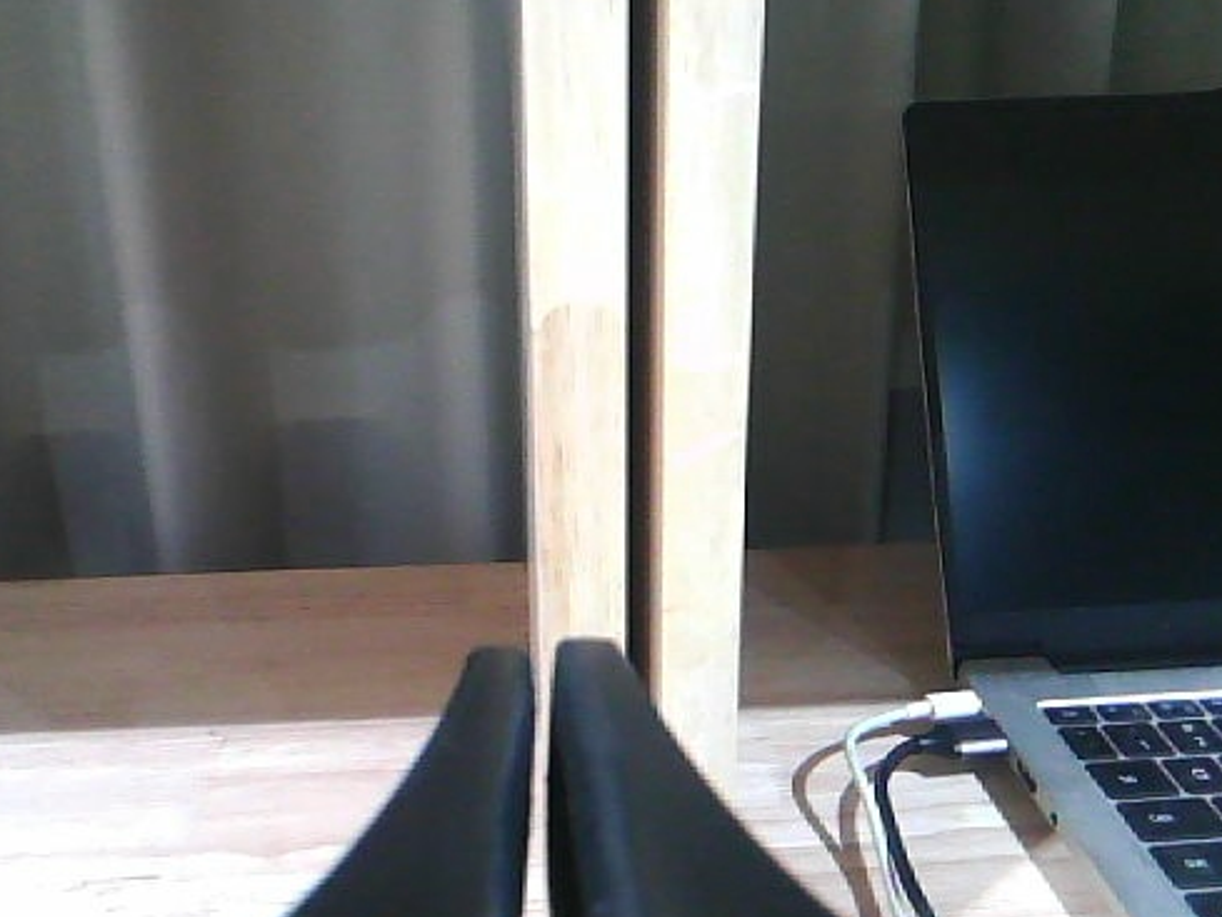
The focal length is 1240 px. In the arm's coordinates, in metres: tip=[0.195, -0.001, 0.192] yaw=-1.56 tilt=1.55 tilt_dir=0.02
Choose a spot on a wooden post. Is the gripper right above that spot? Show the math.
Wooden post: pixel (705, 303)
Where the gripper would land: below the picture
Gap right in the picture ≈ 0.031 m
Gap up in the picture ≈ 0.124 m
Picture right, in the arm's axes = (cos(yaw), sin(yaw)) = (cos(-1.56), sin(-1.56)) = (0.011, -1.000)
Picture up, in the arm's axes = (-sin(yaw), cos(yaw)) = (1.000, 0.011)
Move = gap right × picture right + gap up × picture up = 0.031 × (0.011, -1.000) + 0.124 × (1.000, 0.011) = (0.124, -0.030) m
Goal = tip + move = (0.195, -0.001) + (0.124, -0.030) = (0.319, -0.031) m
Length of the move = √(0.124² + (-0.030)²) = 0.128 m
Lined up (within 0.02 m)? 0.128 ≥ 0.02, so no
